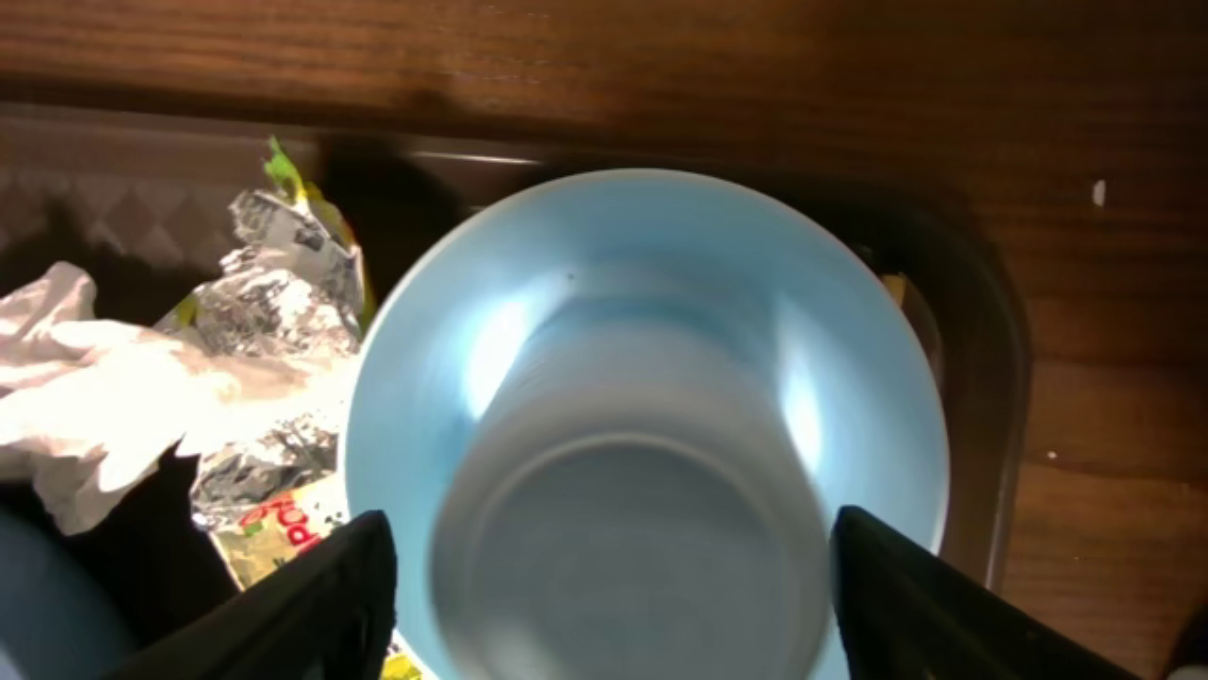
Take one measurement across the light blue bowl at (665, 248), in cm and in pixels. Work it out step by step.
Real size ≈ 11.7 cm
Edge pixels: (348, 425), (942, 425)
Size in pixels = 942 - 348 = 594 px
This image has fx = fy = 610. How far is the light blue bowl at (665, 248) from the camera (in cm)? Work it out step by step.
Distance = focal length · real size / size in pixels = 610 · 11.7 / 594 = 12.0 cm
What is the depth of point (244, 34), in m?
0.170
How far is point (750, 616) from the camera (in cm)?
8.0
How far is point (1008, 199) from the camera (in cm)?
16.1
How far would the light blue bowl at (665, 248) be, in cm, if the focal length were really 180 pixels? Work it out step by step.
Distance = focal length · real size / size in pixels = 180 · 11.7 / 594 = 3.5 cm
